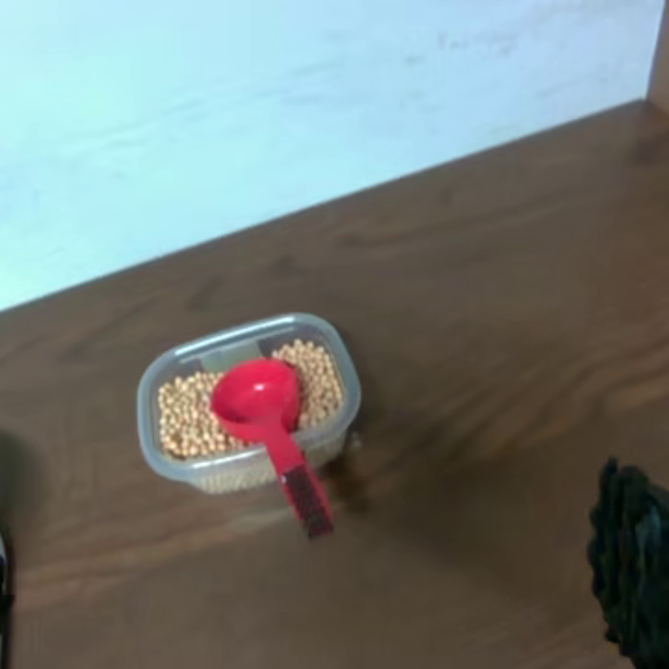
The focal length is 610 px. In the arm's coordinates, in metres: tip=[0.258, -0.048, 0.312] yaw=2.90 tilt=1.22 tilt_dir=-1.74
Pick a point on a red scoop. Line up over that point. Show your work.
Red scoop: pixel (257, 396)
Spot straight below the gripper: below the image
Offset right in the image ~ -0.066 m
Offset up in the image ~ 0.245 m
Image right, in the arm's axes = (cos(yaw), sin(yaw)) = (cos(2.90), sin(2.90)) = (-0.971, 0.239)
Image up, in the arm's axes = (-sin(yaw), cos(yaw)) = (-0.239, -0.971)
Move = offset right * image right + offset up * image up = -0.066 * (-0.971, 0.239) + 0.245 * (-0.239, -0.971) = (0.006, -0.254) m
New position = tip + move = (0.258, -0.048) + (0.006, -0.254) = (0.264, -0.302) m
Length of the move = sqrt(0.006**2 + (-0.254)**2) = 0.254 m
Already lined up (within 0.02 m)? 0.254 >= 0.02, so no
